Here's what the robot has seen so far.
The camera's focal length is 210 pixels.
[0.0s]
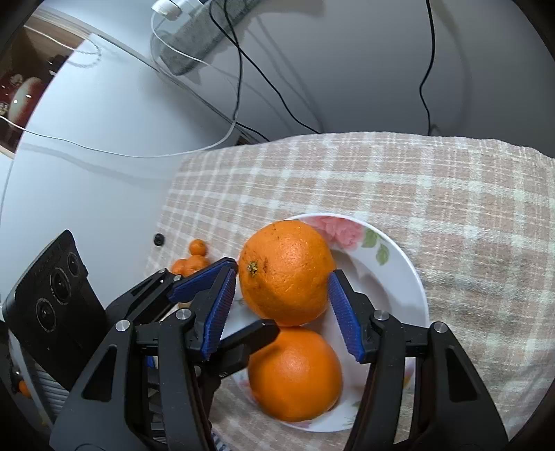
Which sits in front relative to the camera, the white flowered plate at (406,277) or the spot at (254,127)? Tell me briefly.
The white flowered plate at (406,277), it seems.
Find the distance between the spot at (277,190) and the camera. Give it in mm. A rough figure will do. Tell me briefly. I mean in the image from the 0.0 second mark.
About 238 millimeters from the camera.
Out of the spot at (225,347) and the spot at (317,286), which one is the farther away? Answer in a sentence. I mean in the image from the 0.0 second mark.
The spot at (317,286) is more distant.
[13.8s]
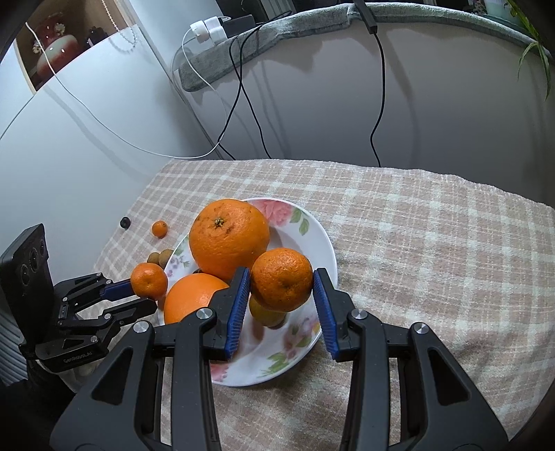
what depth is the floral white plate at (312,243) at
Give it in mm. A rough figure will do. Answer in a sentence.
The depth is 175 millimeters.
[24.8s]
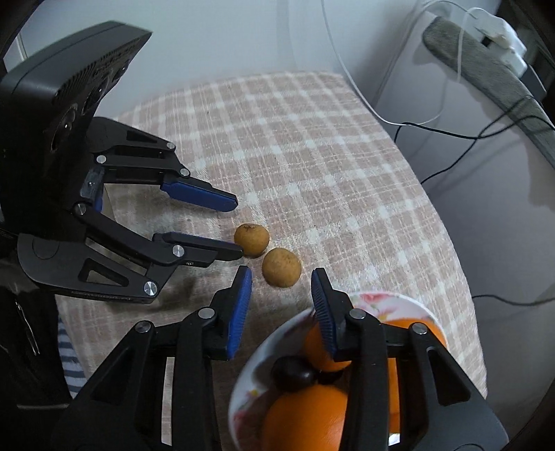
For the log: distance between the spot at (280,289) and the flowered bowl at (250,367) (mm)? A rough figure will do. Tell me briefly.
roughly 67 millimeters
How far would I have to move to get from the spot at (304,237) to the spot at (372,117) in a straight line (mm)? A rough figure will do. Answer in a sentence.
It's about 206 millimeters.
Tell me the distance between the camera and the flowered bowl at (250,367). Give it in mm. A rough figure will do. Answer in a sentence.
I'd estimate 107 millimeters.
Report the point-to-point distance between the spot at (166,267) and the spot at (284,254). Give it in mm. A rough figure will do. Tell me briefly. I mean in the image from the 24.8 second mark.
~80 millimeters
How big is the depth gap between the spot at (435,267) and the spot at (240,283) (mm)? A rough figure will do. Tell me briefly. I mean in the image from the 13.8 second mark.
Roughly 41 millimeters.
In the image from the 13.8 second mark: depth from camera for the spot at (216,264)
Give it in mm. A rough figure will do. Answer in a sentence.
I'd estimate 166 millimeters.
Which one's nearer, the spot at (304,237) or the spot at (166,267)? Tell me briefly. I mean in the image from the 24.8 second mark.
The spot at (166,267).
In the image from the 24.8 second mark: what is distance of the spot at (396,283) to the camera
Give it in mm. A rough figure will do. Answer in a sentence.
The spot at (396,283) sits about 167 millimeters away.
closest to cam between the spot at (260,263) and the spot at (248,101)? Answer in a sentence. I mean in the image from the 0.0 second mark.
That's the spot at (260,263).
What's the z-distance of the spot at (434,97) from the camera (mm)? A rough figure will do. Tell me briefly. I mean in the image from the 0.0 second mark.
Roughly 229 millimeters.
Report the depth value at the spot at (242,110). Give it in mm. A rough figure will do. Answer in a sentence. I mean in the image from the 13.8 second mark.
I'd estimate 448 millimeters.
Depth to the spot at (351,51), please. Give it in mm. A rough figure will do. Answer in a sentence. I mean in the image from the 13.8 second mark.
That's 240 millimeters.
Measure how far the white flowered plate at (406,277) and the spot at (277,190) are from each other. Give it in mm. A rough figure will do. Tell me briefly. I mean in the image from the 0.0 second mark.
About 164 millimeters.
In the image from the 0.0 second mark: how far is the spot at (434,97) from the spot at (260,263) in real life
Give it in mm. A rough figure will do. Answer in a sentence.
I get 351 millimeters.
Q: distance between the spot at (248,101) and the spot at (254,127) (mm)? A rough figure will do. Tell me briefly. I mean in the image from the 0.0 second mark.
Estimated: 101 millimeters.
